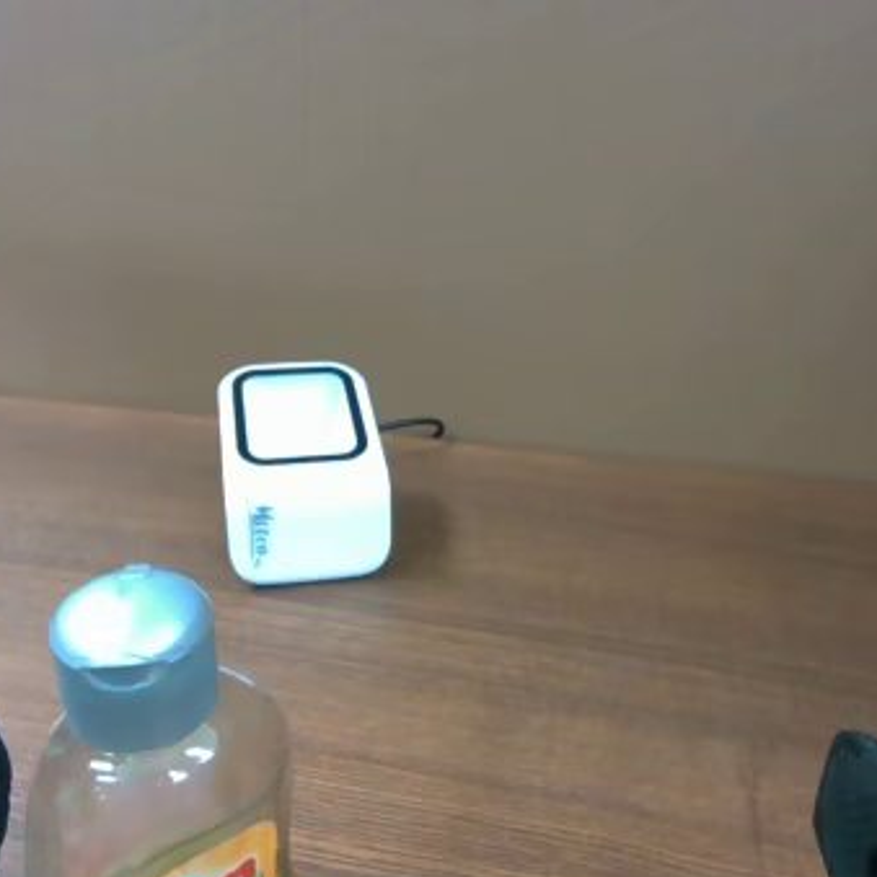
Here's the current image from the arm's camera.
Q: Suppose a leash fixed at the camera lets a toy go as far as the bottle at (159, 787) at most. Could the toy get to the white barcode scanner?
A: no
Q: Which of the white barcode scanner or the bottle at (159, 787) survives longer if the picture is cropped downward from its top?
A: the bottle
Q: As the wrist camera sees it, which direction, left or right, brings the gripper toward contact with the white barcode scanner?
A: left
